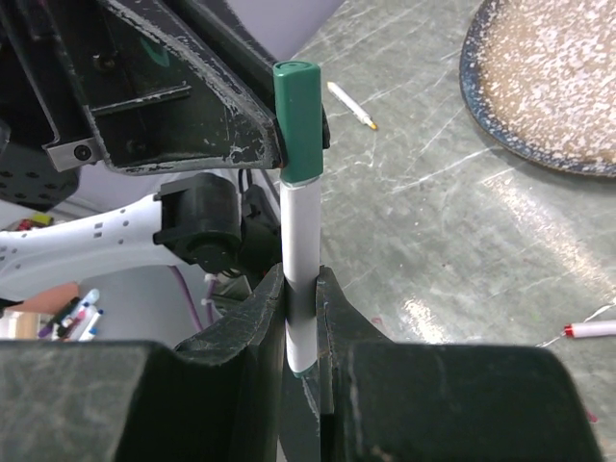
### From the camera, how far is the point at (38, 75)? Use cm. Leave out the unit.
13.3

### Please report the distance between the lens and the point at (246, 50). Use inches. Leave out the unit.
4.4

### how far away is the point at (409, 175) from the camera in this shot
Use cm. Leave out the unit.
39.9

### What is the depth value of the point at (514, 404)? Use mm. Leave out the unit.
31

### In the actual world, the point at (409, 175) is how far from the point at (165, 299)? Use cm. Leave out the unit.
40.5

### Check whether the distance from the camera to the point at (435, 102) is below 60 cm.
Yes.

